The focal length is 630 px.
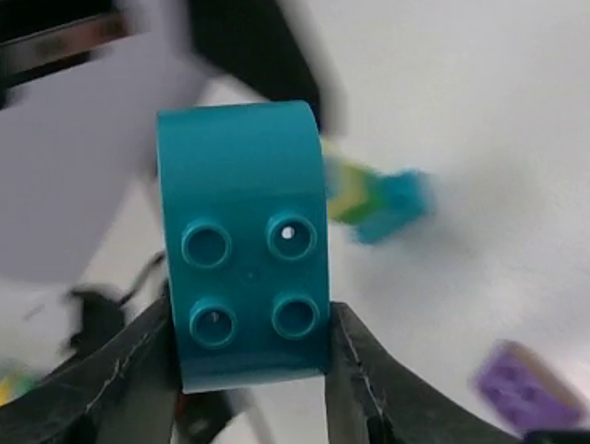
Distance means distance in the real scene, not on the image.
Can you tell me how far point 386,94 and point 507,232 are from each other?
17.0cm

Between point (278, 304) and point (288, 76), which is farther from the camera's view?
point (288, 76)

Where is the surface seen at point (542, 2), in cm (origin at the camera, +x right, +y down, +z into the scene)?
(16.0, -14.2, 41.5)

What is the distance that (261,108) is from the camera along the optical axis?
0.427 feet

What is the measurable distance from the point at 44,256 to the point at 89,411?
0.847m

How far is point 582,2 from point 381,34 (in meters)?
0.177

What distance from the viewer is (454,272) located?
0.420 m

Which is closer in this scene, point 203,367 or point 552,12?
point 203,367

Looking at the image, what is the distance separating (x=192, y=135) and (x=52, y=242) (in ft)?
2.614

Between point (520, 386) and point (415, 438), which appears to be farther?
point (520, 386)

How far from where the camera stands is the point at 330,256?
52.0 cm

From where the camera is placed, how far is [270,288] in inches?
4.99

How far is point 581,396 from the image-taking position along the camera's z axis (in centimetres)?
33.7

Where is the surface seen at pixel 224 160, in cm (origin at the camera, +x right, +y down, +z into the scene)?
(-1.4, -1.2, 12.2)

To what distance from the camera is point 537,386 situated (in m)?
0.350

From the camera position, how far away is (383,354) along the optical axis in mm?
108

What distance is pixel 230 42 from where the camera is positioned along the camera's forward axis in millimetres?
175

